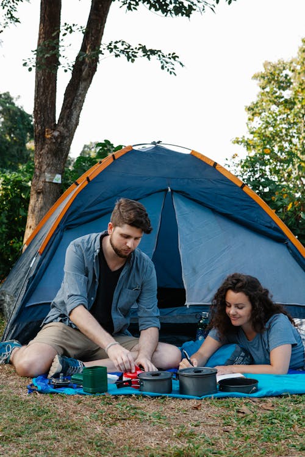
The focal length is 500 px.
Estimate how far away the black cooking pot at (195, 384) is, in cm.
246.7
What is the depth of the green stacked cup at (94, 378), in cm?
247.1
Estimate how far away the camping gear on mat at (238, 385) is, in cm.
254.9
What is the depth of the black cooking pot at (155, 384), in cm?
246.1
